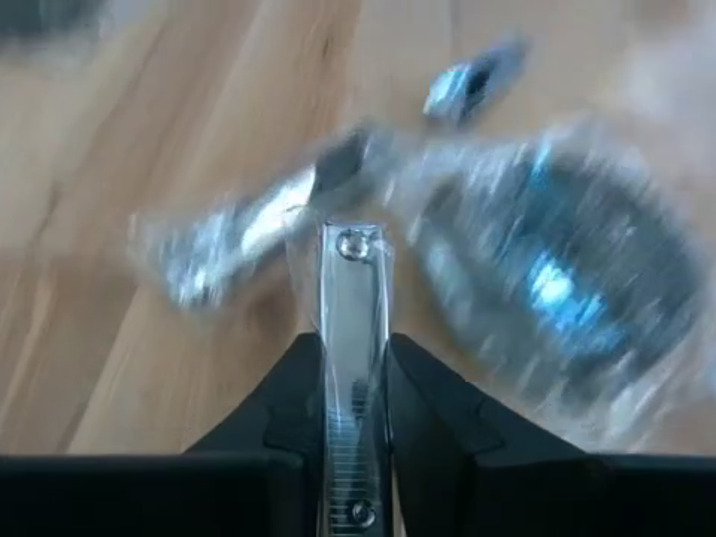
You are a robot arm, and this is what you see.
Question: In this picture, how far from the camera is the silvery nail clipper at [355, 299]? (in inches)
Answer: 4.0in

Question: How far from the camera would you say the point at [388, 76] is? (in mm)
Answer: 198mm

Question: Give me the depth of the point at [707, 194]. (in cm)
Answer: 18.7cm

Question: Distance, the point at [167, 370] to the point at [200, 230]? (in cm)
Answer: 4.2cm

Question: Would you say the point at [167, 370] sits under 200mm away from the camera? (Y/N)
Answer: Y

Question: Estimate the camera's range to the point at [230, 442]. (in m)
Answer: 0.059m

